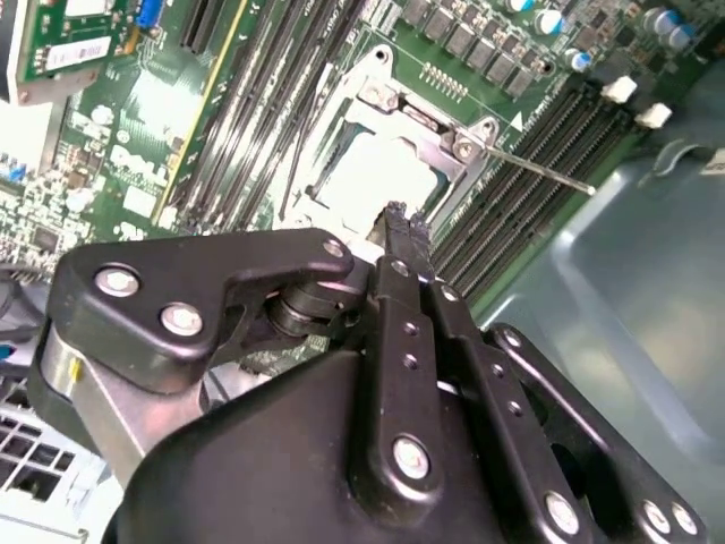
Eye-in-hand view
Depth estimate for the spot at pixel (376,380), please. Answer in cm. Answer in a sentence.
It's 7.4 centimetres away.
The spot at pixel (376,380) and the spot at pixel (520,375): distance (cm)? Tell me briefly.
Roughly 5.2 centimetres.
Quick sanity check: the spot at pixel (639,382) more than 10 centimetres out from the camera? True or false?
True.
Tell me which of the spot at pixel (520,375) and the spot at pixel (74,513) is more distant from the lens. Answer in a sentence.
The spot at pixel (74,513) is further away.
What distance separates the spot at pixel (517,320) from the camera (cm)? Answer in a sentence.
The depth is 22.6 centimetres.
